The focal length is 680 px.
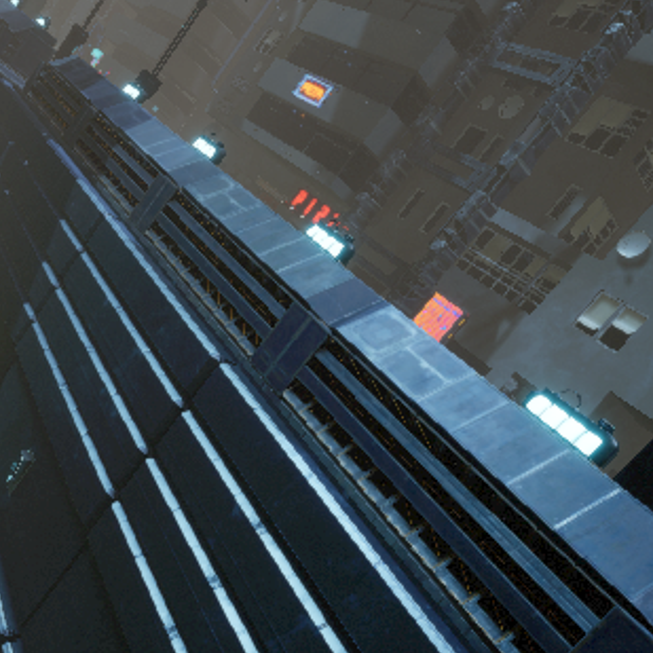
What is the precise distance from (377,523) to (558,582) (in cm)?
212

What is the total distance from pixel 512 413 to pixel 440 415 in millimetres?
815

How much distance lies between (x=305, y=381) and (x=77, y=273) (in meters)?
7.05

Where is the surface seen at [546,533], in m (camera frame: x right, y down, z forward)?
(2.17, 2.08, 6.62)

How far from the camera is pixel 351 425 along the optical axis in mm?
8529

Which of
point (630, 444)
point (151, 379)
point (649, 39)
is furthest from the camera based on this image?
point (649, 39)

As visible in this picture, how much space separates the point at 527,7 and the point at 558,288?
1052 cm

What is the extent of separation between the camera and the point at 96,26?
60253 millimetres

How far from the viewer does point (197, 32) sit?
4630 centimetres

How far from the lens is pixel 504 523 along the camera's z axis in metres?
7.04

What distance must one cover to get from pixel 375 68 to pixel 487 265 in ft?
29.9

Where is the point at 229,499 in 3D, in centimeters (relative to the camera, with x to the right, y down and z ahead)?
(-129, 232, 865)

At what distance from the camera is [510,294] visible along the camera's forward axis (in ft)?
78.5

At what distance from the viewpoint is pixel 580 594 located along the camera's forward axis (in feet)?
20.6

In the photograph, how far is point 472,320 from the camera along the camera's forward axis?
2317 cm

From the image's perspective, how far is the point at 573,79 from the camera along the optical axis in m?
22.6

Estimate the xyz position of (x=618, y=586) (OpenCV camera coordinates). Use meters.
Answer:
(2.63, 2.38, 6.02)

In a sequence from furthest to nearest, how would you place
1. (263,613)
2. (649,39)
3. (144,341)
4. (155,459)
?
(649,39)
(144,341)
(155,459)
(263,613)

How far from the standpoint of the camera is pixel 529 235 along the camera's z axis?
2331 cm

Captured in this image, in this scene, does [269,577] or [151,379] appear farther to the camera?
[151,379]

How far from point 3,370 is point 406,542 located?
11.1 m

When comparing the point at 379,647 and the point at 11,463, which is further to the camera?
the point at 11,463

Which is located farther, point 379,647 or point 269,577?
point 269,577
